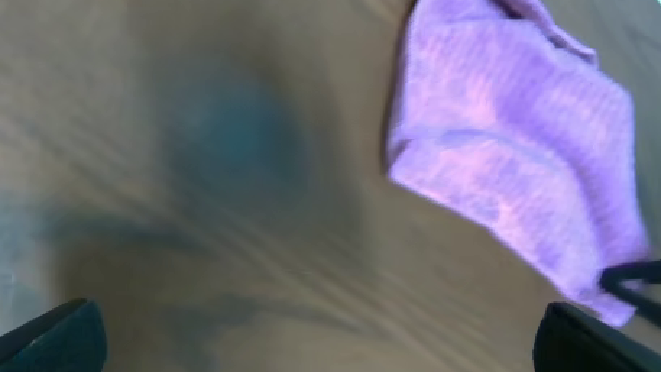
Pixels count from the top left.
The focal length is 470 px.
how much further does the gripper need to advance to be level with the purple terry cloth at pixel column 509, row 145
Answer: 0.226 m.
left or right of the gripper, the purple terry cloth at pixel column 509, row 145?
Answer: Right.
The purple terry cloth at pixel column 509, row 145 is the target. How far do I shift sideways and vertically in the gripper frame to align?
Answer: 0.134 m right, 0.062 m down.
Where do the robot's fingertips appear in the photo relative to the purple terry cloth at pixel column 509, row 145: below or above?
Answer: Below.
